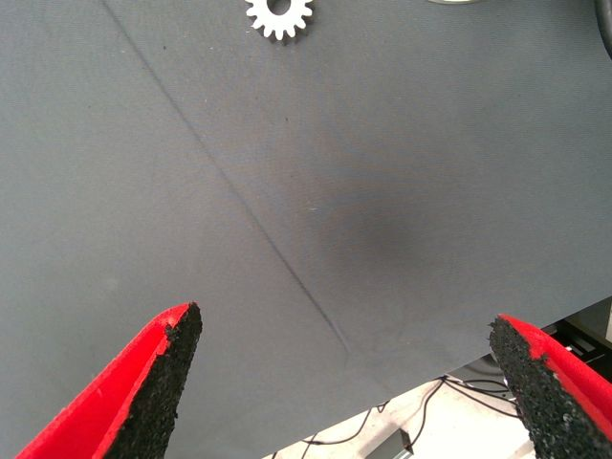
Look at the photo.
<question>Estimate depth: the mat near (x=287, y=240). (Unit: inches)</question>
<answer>11.5 inches</answer>
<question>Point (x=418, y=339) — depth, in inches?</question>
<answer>12.4 inches</answer>
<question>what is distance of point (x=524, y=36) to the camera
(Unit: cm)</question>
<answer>24.5 centimeters</answer>
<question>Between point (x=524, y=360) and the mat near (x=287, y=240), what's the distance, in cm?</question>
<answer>22.0 centimeters</answer>
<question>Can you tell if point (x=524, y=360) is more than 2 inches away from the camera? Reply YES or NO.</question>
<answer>YES</answer>
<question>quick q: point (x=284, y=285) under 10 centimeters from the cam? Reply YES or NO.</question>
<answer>NO</answer>
